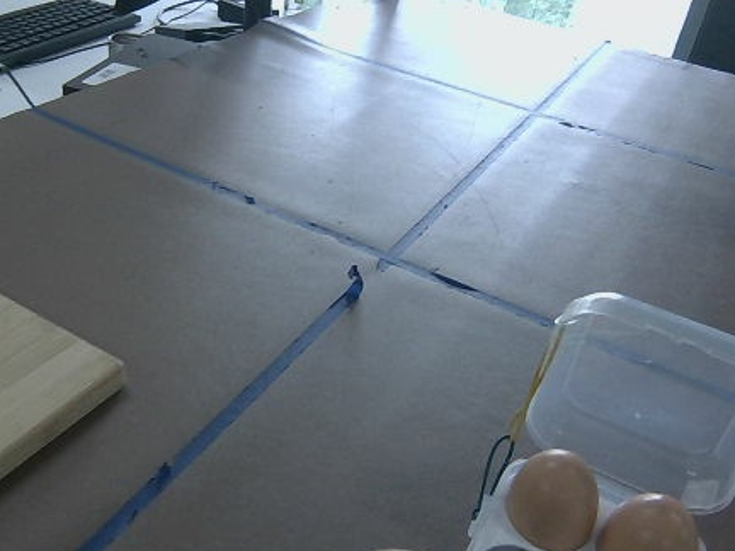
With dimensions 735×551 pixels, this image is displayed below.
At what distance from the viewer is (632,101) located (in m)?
0.987

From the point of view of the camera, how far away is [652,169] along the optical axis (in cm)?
83.1

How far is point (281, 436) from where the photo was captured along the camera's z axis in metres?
0.453

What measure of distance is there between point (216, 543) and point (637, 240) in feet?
1.536

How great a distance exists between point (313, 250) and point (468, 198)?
17.9 centimetres

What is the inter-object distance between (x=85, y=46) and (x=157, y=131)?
442mm

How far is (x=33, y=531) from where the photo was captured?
1.239 ft

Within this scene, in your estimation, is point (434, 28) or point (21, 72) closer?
point (21, 72)

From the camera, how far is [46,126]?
0.714m

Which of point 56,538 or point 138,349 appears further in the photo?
point 138,349

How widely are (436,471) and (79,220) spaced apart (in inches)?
13.23

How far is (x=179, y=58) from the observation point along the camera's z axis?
35.03 inches

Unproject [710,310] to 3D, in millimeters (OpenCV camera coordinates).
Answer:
(267, 27, 628)

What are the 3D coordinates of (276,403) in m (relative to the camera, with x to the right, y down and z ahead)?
(-0.054, 0.076, 0.472)

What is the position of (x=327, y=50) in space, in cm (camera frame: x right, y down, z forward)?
(-5.0, -28.3, 98.2)

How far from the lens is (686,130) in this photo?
933 mm

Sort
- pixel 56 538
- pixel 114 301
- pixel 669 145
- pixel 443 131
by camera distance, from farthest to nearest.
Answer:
pixel 669 145 > pixel 443 131 > pixel 114 301 > pixel 56 538

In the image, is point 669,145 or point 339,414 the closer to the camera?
point 339,414

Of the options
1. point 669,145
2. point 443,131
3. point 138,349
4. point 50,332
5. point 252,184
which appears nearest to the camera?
point 50,332

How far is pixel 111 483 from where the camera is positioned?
1.334 ft

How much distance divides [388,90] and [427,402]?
19.67 inches

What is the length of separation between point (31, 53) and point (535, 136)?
65.5 cm

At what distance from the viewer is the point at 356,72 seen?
0.931 meters
